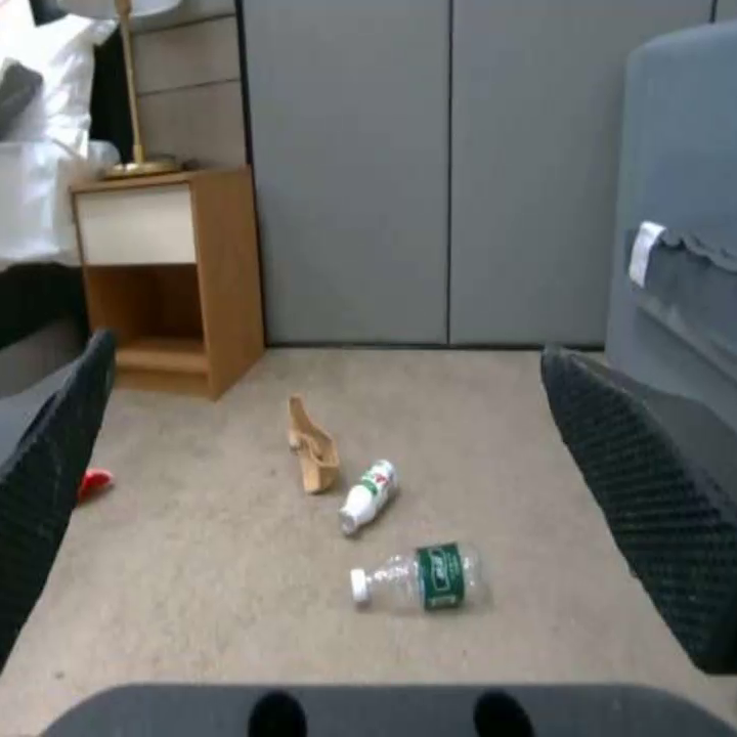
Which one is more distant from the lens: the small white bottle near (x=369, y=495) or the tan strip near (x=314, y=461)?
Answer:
the tan strip
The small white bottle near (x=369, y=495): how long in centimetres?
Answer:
about 13.1 cm
